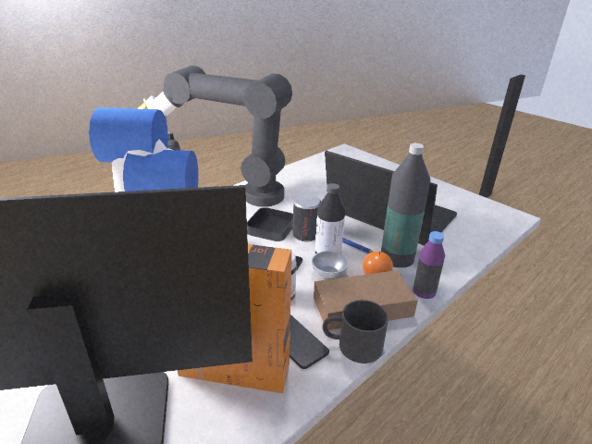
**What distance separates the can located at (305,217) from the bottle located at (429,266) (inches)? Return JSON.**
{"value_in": 13.6}

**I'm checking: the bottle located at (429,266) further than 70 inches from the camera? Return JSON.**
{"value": false}

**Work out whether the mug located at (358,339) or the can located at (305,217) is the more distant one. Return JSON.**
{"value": "can"}

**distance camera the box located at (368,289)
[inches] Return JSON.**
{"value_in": 38.7}

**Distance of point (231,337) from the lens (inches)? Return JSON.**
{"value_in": 27.5}

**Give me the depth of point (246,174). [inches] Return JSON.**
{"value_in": 53.0}

